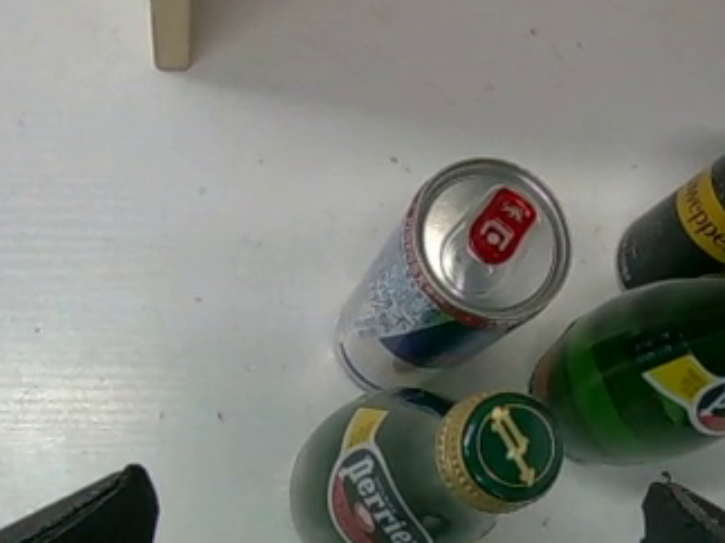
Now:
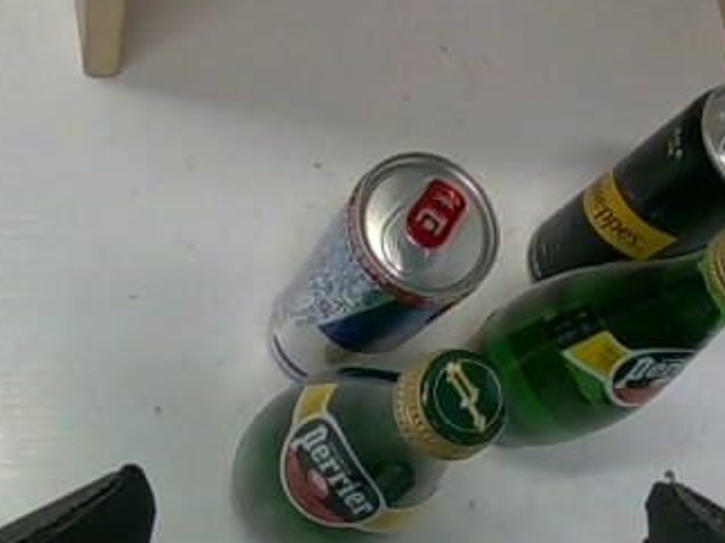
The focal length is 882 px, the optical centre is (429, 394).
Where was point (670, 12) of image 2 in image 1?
out of view
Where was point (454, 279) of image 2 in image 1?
[521, 297]
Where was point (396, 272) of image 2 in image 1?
[455, 291]
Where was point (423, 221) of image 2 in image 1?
[487, 234]
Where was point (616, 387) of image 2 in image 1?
[701, 414]
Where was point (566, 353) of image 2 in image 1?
[647, 375]
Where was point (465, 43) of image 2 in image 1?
[557, 26]
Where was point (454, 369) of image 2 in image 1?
[501, 415]
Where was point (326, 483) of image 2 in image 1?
[372, 518]
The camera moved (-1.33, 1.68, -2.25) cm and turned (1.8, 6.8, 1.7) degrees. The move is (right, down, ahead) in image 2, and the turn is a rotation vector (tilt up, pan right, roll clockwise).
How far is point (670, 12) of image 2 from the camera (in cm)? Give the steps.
In image 1: out of view, so can't triangulate
Depth by eye: about 53.5 cm
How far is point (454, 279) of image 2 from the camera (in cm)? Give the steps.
In image 1: (521, 297)
Lens distortion: small
With the camera's turn undone = (521, 297) rotated by (-1.8, -6.8, -1.7) degrees = (413, 324)
Disparity in y = 324 - 279 = 45 px
Pixels from centre = 324 - 394 = -70 px
Depth = (focal length * move down - pixels from centre * move ahead) / disparity = (882 * 1.68 - (-70) * (-2.25)) / 45 = (1481.76 - 157.5) / 45 = 1324.26 / 45 = 29.4 cm
